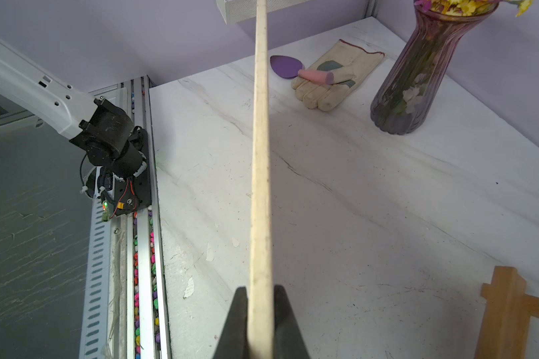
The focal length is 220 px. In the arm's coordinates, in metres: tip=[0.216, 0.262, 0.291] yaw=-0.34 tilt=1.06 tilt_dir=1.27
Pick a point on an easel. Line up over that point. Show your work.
Easel: pixel (508, 322)
Spot straight below the gripper: (258, 299)
Gap right in the picture: about 0.269 m
Gap up in the picture: about 0.003 m
Picture right, in the arm's axes = (cos(yaw), sin(yaw)) = (cos(-0.34), sin(-0.34)) = (0.943, -0.333)
Picture up, in the arm's axes = (-sin(yaw), cos(yaw)) = (0.333, 0.943)
Move = gap right * picture right + gap up * picture up = 0.269 * (0.943, -0.333) + 0.003 * (0.333, 0.943) = (0.255, -0.087) m
Goal = tip + move = (0.216, 0.262) + (0.255, -0.087) = (0.471, 0.175) m
Distance to move = sqrt(0.255^2 + (-0.087)^2) = 0.269 m
Already lined up (within 0.02 m)? 0.269 >= 0.02, so no
